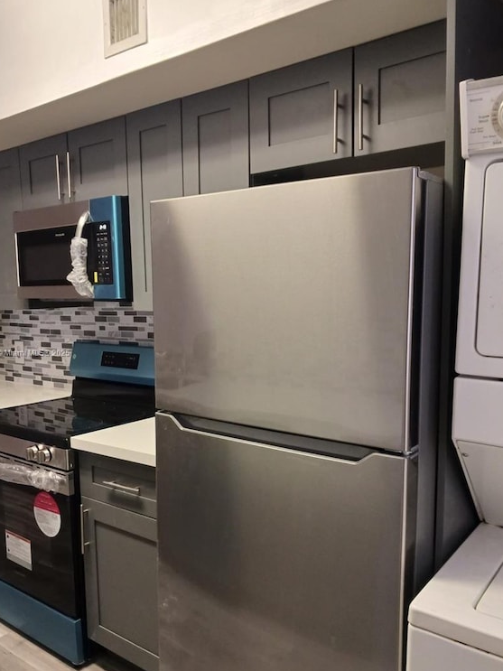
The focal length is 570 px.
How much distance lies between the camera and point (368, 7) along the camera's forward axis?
1349 millimetres

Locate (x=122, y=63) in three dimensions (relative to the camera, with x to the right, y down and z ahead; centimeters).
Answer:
(-39, -82, 176)

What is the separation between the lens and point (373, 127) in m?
1.54

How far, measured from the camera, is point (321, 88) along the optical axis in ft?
5.37

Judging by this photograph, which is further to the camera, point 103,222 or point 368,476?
point 103,222

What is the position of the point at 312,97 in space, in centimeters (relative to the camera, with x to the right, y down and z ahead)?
(17, -68, 166)

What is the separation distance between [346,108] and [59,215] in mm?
1317

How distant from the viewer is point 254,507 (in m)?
1.31

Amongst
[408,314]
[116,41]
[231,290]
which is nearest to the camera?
[408,314]

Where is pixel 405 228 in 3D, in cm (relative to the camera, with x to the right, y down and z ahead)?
(28, -20, 107)

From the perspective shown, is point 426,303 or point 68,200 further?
point 68,200

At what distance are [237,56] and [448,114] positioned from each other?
711 millimetres

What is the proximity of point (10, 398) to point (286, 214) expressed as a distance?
2188 millimetres

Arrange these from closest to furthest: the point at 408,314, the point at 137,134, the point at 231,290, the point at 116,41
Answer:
the point at 408,314, the point at 231,290, the point at 116,41, the point at 137,134

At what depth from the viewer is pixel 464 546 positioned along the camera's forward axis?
124 cm

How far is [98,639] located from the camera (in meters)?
2.03

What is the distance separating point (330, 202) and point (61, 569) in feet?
5.53

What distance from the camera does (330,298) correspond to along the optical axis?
1.16 meters

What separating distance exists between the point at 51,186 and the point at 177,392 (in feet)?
4.81

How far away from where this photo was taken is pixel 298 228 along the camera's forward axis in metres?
1.20

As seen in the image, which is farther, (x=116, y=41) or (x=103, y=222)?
(x=103, y=222)

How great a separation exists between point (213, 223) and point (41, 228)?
1406 millimetres

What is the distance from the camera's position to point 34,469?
212 cm
